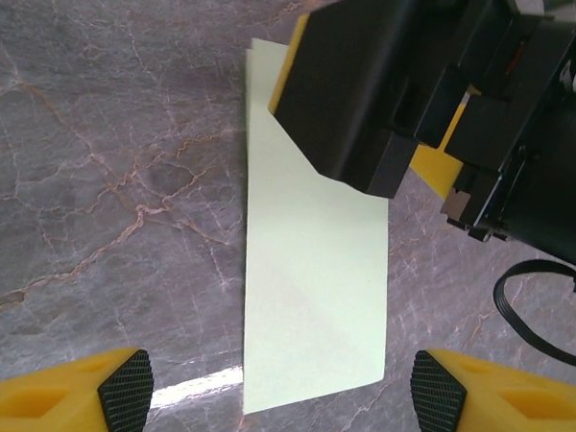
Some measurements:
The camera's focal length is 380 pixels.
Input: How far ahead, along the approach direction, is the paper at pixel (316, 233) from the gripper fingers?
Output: about 12.7 centimeters
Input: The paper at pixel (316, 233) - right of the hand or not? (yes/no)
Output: yes
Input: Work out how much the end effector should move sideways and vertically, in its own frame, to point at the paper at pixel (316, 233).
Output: 2.0 centimeters right and 2.8 centimeters down
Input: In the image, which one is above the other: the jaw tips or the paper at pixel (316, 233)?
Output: the paper at pixel (316, 233)
